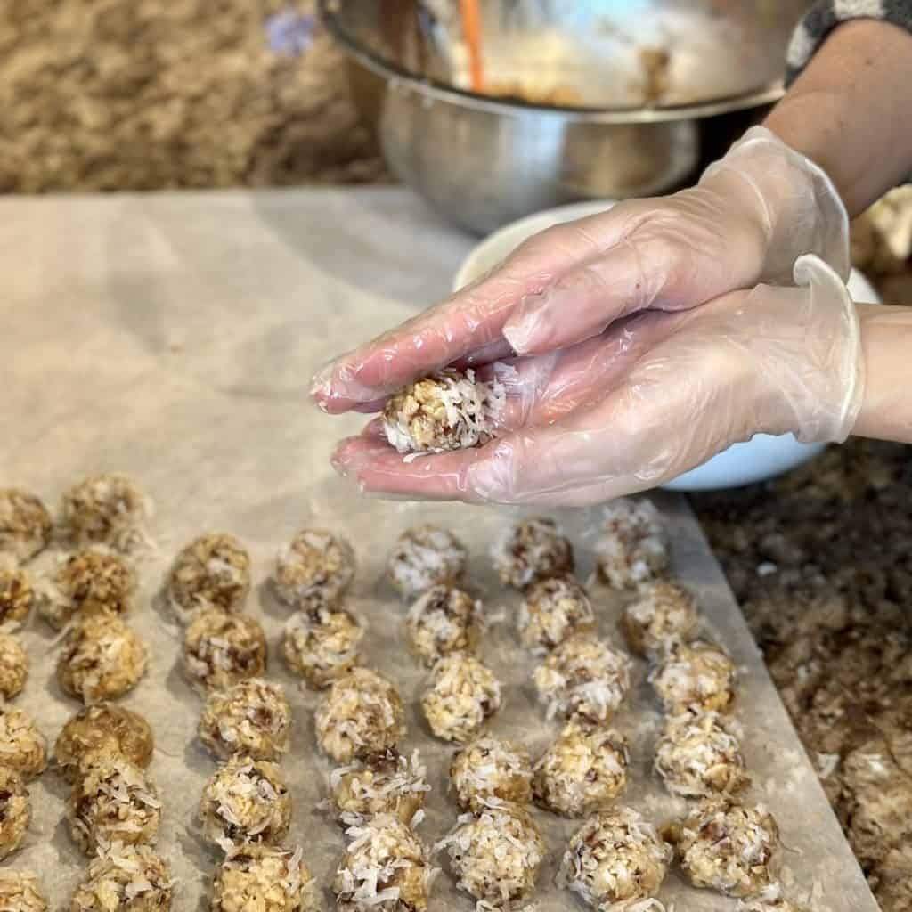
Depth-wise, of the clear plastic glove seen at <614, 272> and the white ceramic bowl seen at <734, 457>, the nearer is the clear plastic glove.
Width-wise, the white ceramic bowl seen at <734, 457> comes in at 16.0 cm.
